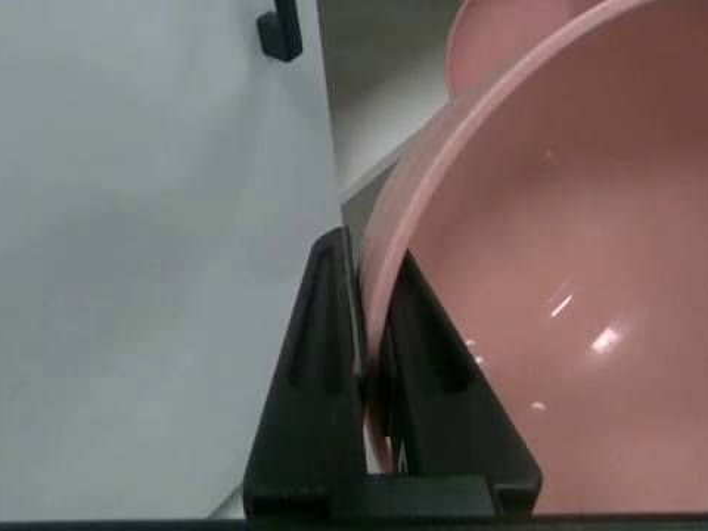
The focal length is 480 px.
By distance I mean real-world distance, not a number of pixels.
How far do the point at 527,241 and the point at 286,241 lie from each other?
22.9cm

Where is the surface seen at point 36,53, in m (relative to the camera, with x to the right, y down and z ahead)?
(-0.119, -0.079, 0.171)

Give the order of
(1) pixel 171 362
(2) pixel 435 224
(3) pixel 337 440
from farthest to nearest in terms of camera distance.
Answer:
(1) pixel 171 362 > (2) pixel 435 224 > (3) pixel 337 440

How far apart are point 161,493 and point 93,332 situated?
0.24 metres

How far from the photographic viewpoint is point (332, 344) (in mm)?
83

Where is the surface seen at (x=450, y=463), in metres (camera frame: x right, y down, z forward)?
(0.013, 0.027, 0.067)

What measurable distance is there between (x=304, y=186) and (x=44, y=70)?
0.18 m

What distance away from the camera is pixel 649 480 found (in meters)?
0.15

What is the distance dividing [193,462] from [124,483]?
0.259 ft

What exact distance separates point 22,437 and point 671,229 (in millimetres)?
335

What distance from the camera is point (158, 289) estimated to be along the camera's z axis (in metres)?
0.29

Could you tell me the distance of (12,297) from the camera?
21.6cm

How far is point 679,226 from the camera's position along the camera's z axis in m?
0.15

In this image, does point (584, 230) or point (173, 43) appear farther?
point (173, 43)

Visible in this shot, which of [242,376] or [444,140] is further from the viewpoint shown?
[242,376]

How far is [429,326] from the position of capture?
0.291 feet

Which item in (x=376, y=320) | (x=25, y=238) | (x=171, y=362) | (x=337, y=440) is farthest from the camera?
(x=171, y=362)

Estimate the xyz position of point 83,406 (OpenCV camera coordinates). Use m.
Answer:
(-0.173, 0.090, 0.292)

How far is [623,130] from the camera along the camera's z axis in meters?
0.14

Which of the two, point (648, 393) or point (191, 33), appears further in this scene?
point (191, 33)

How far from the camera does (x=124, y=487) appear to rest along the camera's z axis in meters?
0.38

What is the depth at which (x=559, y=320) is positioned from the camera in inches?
6.48
